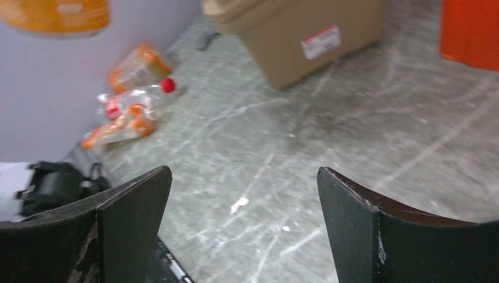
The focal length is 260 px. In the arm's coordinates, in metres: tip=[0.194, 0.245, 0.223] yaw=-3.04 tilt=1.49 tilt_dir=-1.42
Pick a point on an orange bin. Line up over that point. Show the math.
Orange bin: at (470, 16)
Where the gripper would land: (328, 246)
Offset right in the picture ≈ 0.212 m
Offset up in the picture ≈ 0.209 m
Picture right, in the arm's axes = (cos(yaw), sin(yaw)) = (cos(-3.04), sin(-3.04)) = (-0.995, -0.101)
Picture up, in the arm's axes = (-sin(yaw), cos(yaw)) = (0.101, -0.995)
Move = offset right * picture right + offset up * picture up = 0.212 * (-0.995, -0.101) + 0.209 * (0.101, -0.995) = (-0.190, -0.229) m
Goal = tip + move = (0.194, 0.245) + (-0.190, -0.229) = (0.004, 0.016) m
Distance to move = sqrt((-0.190)^2 + (-0.229)^2) = 0.298 m
Already lined up (within 0.02 m)? 0.298 >= 0.02, so no
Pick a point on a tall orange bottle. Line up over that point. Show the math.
Tall orange bottle: at (63, 19)
Where the gripper would land: (328, 246)
Offset right in the picture ≈ -0.078 m
Offset up in the picture ≈ 0.077 m
Picture right, in the arm's axes = (cos(yaw), sin(yaw)) = (cos(-3.04), sin(-3.04)) = (-0.995, -0.101)
Picture up, in the arm's axes = (-sin(yaw), cos(yaw)) = (0.101, -0.995)
Move = offset right * picture right + offset up * picture up = -0.078 * (-0.995, -0.101) + 0.077 * (0.101, -0.995) = (0.085, -0.069) m
Goal = tip + move = (0.194, 0.245) + (0.085, -0.069) = (0.279, 0.176) m
Distance to move = sqrt(0.085^2 + (-0.069)^2) = 0.109 m
Already lined up (within 0.02 m)? 0.109 >= 0.02, so no
